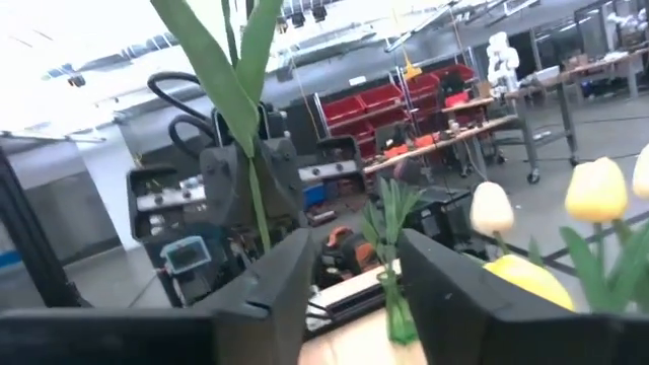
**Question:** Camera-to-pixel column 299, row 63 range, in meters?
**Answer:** around 4.93 m

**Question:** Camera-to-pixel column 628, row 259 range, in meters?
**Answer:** around 0.23 m

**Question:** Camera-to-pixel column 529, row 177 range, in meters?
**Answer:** around 3.55 m

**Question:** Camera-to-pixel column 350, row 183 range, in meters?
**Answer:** around 0.27 m

